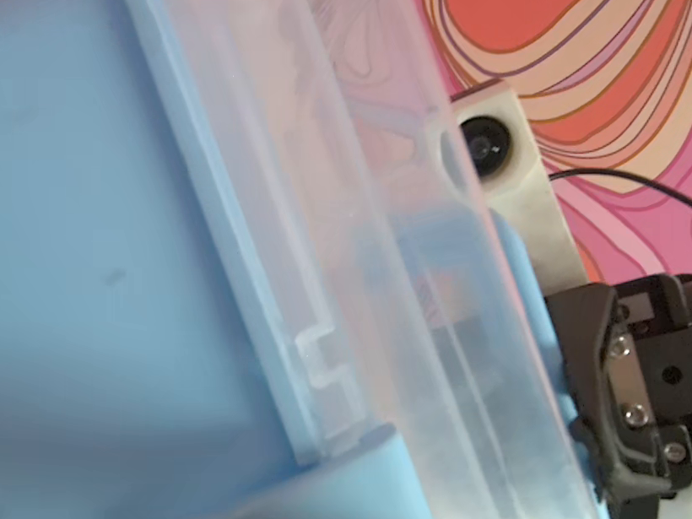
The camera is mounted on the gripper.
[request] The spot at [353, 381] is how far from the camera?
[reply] 10.0 centimetres
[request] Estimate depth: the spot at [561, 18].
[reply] 66.0 centimetres
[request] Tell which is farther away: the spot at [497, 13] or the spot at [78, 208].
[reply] the spot at [497, 13]
